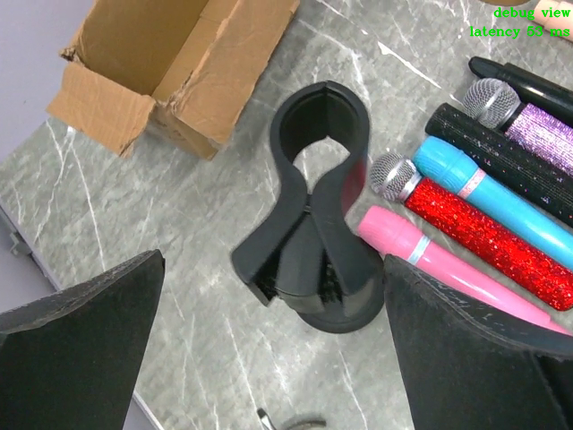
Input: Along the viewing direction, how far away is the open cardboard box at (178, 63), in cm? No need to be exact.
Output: 53
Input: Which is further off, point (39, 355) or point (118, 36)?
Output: point (118, 36)
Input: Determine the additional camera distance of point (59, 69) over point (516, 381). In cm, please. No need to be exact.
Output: 46
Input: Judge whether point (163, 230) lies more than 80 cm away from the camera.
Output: No
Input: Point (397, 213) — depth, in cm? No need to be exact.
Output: 44
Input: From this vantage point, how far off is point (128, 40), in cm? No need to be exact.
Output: 46
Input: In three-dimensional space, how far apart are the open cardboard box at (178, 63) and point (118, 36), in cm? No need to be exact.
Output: 10
